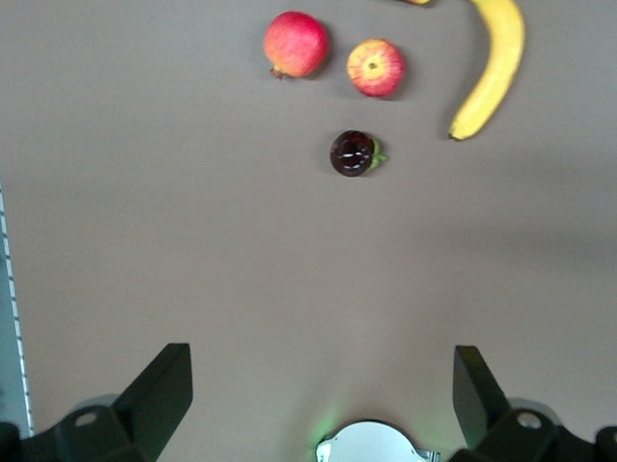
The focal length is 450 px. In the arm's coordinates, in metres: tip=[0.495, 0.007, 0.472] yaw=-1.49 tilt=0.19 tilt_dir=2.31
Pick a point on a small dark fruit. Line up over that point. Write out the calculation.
Small dark fruit: pixel (355, 149)
Where the gripper would land: (394, 175)
Error right in the picture ≈ -0.048 m
Error up in the picture ≈ 0.040 m
Picture right, in the arm's axes = (cos(yaw), sin(yaw)) = (cos(-1.49), sin(-1.49)) = (0.081, -0.997)
Picture up, in the arm's axes = (-sin(yaw), cos(yaw)) = (0.997, 0.081)
Move = error right × picture right + error up × picture up = -0.048 × (0.081, -0.997) + 0.040 × (0.997, 0.081) = (0.036, 0.051) m
New position = tip + move = (0.495, 0.007) + (0.036, 0.051) = (0.531, 0.058) m
Distance to move = √(0.036² + 0.051²) = 0.062 m
Lined up before the move (within 0.02 m)? 0.062 ≥ 0.02, so no
